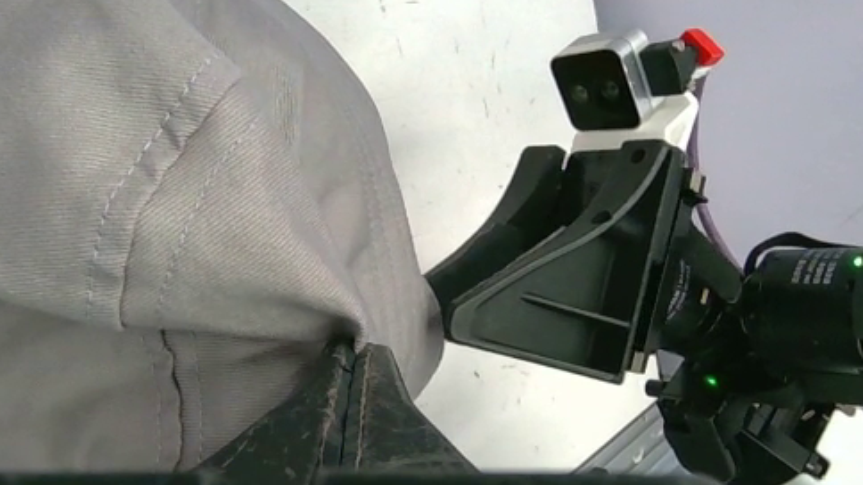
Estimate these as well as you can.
> Which way should the end effector shift to line up with the hat, left or right?
left
